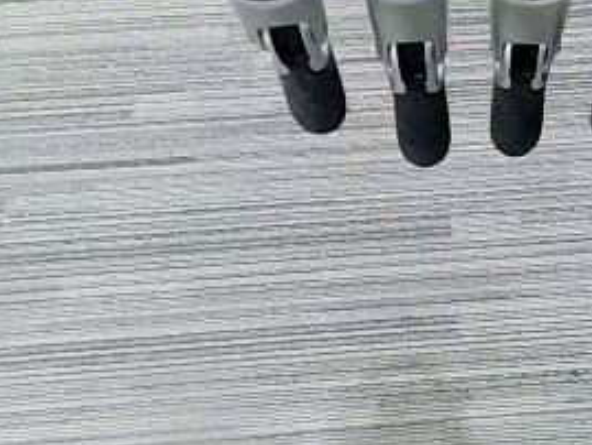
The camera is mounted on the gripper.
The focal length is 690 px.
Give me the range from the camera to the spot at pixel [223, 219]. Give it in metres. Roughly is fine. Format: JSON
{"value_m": 0.66}

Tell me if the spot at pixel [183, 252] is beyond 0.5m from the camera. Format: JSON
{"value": true}

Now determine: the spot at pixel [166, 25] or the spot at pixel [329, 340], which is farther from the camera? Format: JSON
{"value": "spot at pixel [166, 25]"}

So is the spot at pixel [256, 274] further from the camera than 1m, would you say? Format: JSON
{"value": false}

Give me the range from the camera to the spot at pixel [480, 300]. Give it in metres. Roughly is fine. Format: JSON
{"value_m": 0.56}

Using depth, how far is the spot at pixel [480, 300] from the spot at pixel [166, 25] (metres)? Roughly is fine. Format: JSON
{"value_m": 0.47}

